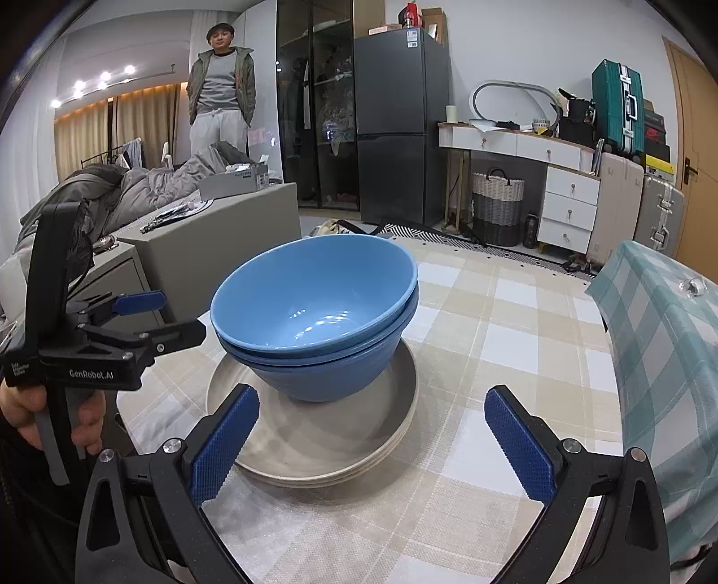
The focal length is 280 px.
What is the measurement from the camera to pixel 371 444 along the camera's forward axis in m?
0.197

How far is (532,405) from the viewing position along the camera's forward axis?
237mm

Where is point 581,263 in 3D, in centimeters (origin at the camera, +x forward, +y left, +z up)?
(133.6, -131.0, 29.7)

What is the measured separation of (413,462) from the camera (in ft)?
0.666

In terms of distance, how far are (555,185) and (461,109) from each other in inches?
36.73

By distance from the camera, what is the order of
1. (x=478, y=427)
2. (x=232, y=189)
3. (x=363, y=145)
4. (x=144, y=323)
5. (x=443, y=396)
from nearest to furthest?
(x=478, y=427), (x=443, y=396), (x=144, y=323), (x=232, y=189), (x=363, y=145)

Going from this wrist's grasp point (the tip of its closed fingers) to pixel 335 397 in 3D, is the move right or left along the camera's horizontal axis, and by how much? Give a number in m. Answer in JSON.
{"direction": "left", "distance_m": 0.030}

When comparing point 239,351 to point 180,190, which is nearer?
point 239,351

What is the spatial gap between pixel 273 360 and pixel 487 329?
0.938ft

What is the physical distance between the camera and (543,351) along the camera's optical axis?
11.82 inches

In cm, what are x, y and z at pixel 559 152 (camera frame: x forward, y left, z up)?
(108.8, -105.6, 89.0)

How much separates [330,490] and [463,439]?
0.405ft

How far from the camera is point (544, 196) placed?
4.250 feet

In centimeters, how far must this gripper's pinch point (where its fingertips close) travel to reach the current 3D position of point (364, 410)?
11.4

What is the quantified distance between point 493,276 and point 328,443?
0.412 m

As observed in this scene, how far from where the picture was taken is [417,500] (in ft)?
0.570

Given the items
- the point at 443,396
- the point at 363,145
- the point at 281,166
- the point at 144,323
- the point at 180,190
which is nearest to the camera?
the point at 443,396

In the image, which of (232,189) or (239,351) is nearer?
(239,351)

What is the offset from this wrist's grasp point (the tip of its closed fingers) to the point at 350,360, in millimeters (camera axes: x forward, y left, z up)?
(30, 14, 7)

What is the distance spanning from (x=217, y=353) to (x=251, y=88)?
2.109m

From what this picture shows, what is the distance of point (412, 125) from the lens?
1.406 m

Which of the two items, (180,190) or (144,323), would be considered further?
(180,190)

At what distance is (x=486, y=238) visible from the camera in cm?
162.1

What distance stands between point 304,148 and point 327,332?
2.229 metres

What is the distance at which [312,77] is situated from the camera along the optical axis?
1.547 m

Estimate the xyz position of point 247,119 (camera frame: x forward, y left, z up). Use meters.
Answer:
(1.492, 0.906, 1.388)

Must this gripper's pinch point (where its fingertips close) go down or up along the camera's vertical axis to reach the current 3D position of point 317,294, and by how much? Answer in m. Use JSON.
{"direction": "up", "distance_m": 0.054}
